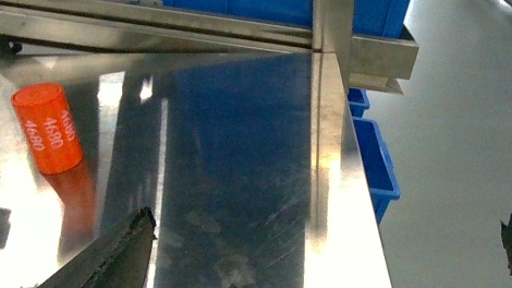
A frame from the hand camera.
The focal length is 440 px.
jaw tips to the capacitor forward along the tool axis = 281 mm
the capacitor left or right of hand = left
